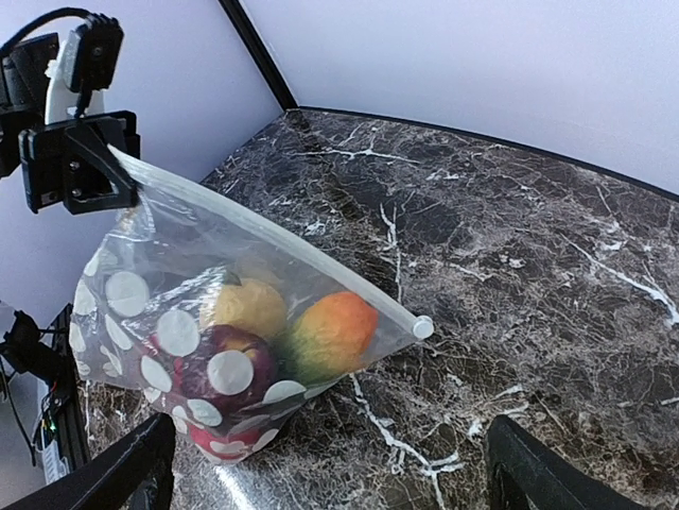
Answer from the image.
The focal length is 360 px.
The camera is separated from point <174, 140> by 73.3 centimeters.
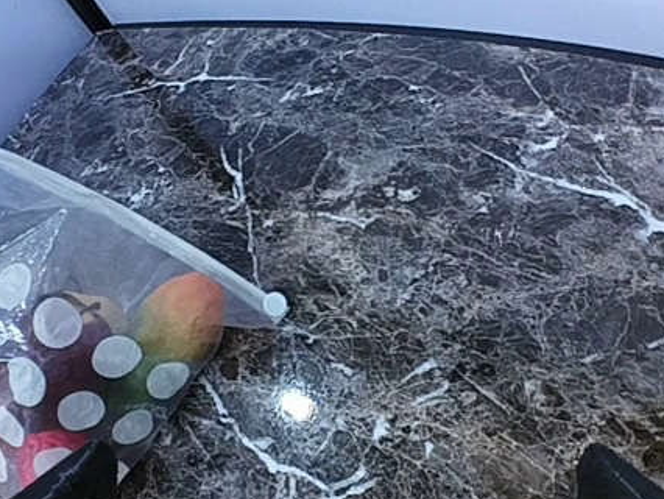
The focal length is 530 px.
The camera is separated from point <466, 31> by 45.7 centimeters.
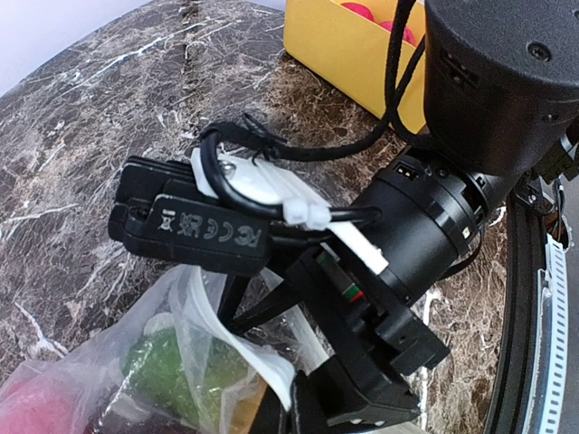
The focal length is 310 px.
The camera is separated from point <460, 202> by 11.1 centimeters.
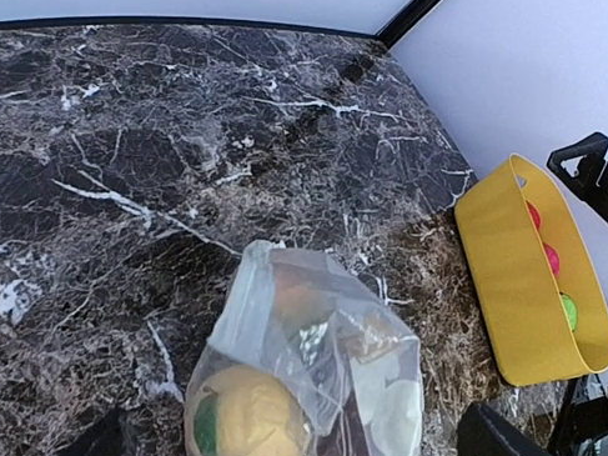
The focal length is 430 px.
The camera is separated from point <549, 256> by 57.2 centimeters.
